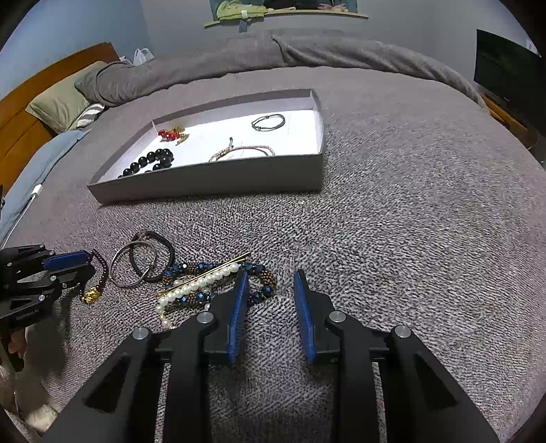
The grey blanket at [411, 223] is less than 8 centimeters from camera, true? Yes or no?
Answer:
No
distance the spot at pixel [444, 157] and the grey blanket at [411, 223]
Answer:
14 centimeters
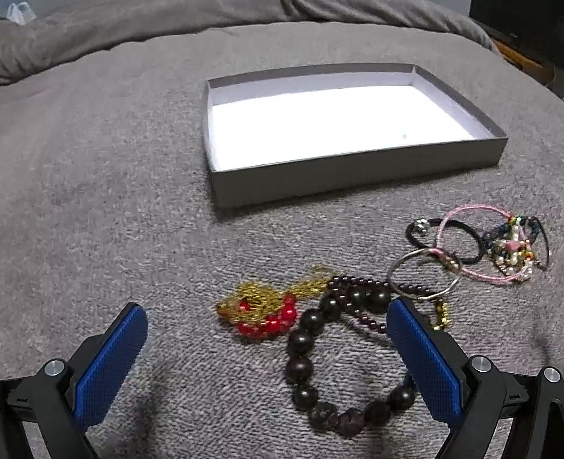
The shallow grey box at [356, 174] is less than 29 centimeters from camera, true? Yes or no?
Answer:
Yes
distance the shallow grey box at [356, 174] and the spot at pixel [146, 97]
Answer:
32 centimeters
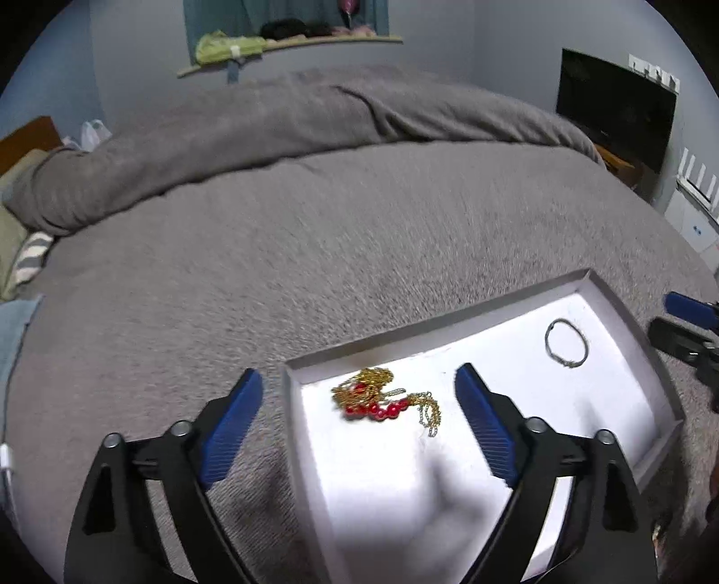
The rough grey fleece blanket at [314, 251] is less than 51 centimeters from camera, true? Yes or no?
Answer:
Yes
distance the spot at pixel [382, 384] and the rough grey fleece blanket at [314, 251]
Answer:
17 centimeters
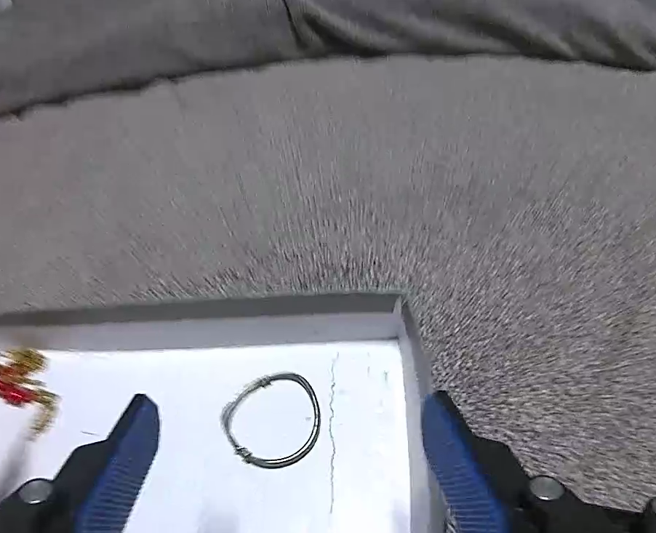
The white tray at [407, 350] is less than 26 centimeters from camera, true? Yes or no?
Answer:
Yes
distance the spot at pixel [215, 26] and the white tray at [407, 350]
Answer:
53 centimeters
